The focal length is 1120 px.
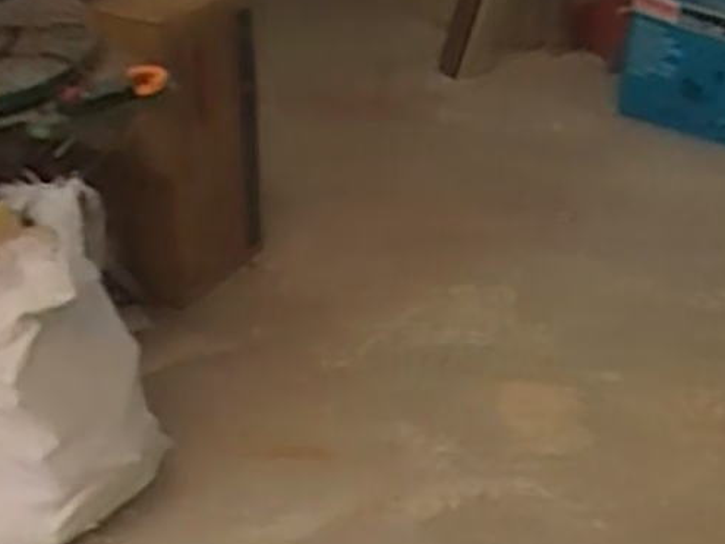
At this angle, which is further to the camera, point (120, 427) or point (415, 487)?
point (415, 487)

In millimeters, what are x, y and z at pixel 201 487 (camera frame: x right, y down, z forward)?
(-279, 373, 1960)

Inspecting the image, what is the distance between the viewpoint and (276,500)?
74.99 inches

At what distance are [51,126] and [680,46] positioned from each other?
5.568 feet

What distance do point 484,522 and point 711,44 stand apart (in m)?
1.506

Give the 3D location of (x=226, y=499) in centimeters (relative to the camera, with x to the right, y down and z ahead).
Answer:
(-23.1, 38.6, 192.2)

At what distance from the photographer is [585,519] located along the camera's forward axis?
186.6cm

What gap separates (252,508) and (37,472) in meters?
0.372

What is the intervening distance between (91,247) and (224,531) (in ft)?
1.692

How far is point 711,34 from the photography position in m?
2.752

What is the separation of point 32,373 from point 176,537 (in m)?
0.395

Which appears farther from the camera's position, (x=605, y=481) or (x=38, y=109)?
(x=605, y=481)

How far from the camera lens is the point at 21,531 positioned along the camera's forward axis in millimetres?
1728

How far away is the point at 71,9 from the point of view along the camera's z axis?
2.068m

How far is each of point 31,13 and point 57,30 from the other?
0.088 metres

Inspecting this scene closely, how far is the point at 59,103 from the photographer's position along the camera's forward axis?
1.786 m

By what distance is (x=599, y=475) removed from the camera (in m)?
1.944

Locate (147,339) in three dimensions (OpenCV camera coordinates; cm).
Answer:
(-44.6, 13.9, 234.0)

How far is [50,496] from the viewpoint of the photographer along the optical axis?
1700 millimetres

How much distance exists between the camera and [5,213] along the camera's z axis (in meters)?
1.795
